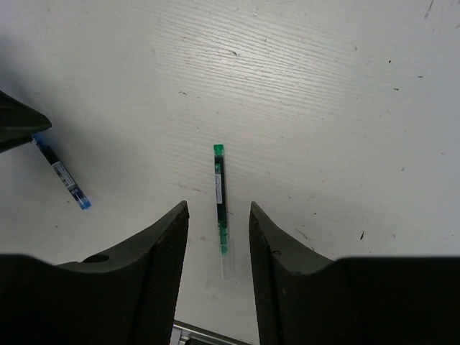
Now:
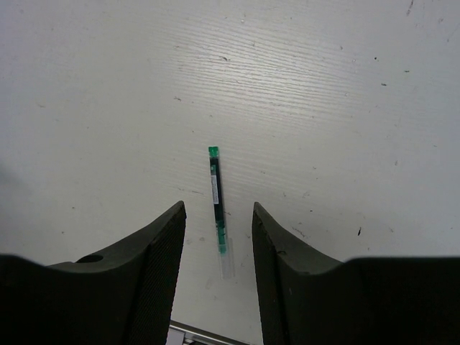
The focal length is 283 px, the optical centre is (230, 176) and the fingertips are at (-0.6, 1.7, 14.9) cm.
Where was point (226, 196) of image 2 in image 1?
[230, 195]
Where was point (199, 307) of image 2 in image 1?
[197, 305]
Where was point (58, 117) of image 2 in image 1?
[53, 106]
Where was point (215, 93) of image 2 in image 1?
[222, 89]
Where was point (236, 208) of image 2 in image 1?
[240, 208]
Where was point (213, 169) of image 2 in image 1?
[217, 168]
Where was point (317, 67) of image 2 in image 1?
[330, 67]
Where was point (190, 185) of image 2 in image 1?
[192, 183]
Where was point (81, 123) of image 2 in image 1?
[78, 113]
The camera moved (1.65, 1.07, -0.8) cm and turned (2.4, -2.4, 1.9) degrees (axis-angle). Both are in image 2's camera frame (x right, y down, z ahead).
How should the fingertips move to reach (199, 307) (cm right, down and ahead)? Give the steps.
Match in image 1: (197, 305)
Lens distortion: small
Corrected for the turn = (197, 305) rotated by (-2.4, 2.4, -1.9) degrees = (213, 320)
Disparity in x = 213 - 199 = 14 px
Pixels from centre = 213 - 230 = -17 px
Depth = (focal length × move right - pixels from centre × move ahead) / disparity = (283 × 1.65 - (-17) × (-0.8)) / 14 = (466.95 - 13.6) / 14 = 453.35 / 14 = 32.4 cm
Right of the camera = (x - centre x) × depth / focal length = (199 - 230) × 32.4 / 283 = -3.5 cm
Down from the camera = (y - centre y) × depth / focal length = (307 - 176) × 32.4 / 283 = 15.0 cm
From the fingertips = (right, down, depth) - fingertips = (-3.5, 15.0, 32.4) - (-0.6, 1.7, 14.9) = (-2.9, 13.3, 17.5) cm
Between the fingers? no
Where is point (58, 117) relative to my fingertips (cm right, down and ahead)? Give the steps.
Match in image 1: (53, 106)
Lens distortion: small
Corrected for the turn = (53, 106) rotated by (-2.4, 2.4, -1.9) degrees = (69, 126)
Disparity in x = 69 - 58 = 11 px
Pixels from centre = 69 - 230 = -161 px
Depth = (focal length × move right - pixels from centre × move ahead) / disparity = (283 × 1.65 - (-161) × (-0.8)) / 11 = (466.95 - 128.8) / 11 = 338.15 / 11 = 30.7 cm
Right of the camera ≈ -18.9 cm
Down from the camera ≈ -6.5 cm
From the fingertips = (right, down, depth) - fingertips = (-18.9, -6.5, 30.7) - (-0.6, 1.7, 14.9) = (-18.3, -8.2, 15.8) cm
Between the fingers? no
